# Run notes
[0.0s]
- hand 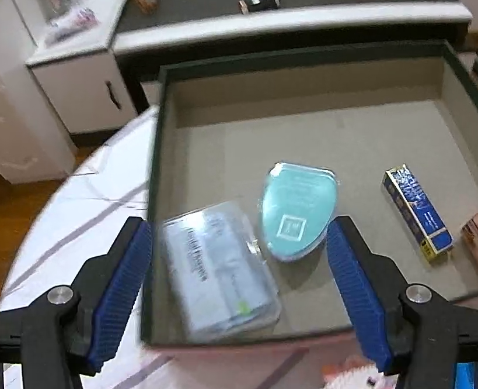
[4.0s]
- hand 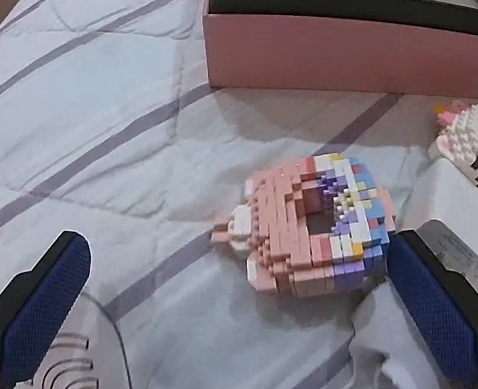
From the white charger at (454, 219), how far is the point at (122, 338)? 12.7 cm.
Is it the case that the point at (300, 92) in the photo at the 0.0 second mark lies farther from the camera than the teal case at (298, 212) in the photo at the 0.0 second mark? Yep.
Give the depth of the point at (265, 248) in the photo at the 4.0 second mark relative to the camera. 11.7 cm.
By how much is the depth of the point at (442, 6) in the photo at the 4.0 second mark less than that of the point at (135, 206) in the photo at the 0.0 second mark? 18.7 cm.
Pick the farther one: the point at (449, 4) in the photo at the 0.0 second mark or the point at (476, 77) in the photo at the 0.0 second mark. The point at (476, 77) in the photo at the 0.0 second mark.
